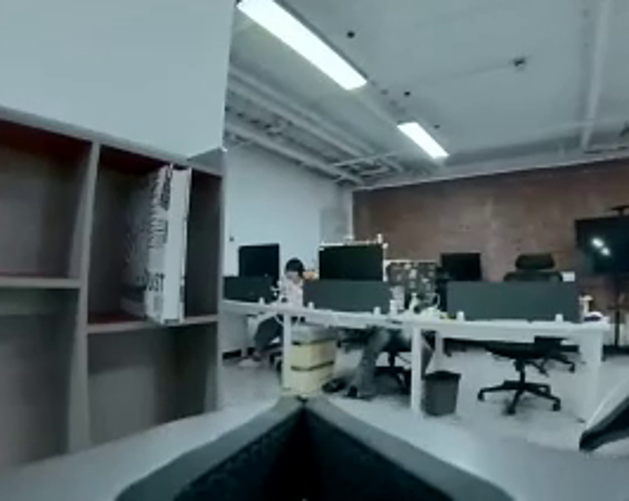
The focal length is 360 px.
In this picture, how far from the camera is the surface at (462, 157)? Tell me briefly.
Depth: 5.008 m.
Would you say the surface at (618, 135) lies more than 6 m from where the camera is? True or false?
false
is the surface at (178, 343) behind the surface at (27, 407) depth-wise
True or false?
true
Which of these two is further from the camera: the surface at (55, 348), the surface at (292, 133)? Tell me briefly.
It would be the surface at (292, 133).
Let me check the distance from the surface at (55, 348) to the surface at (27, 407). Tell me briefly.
About 0.115 m apart.
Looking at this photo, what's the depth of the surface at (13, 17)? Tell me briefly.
Somewhere near 0.417 m.
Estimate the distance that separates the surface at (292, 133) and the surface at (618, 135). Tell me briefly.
Somewhere around 4.505 m.
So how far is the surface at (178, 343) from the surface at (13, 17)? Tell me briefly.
Best guess: 0.701 m.
